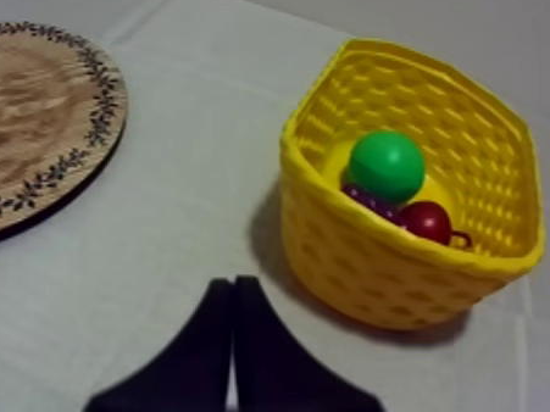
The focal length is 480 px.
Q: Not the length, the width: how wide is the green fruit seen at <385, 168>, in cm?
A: Around 6.2 centimetres
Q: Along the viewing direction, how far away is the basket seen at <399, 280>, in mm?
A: Around 255 millimetres
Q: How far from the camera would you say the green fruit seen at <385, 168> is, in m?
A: Around 0.350 metres
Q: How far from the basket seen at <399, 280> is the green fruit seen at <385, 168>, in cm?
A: Around 11.8 centimetres
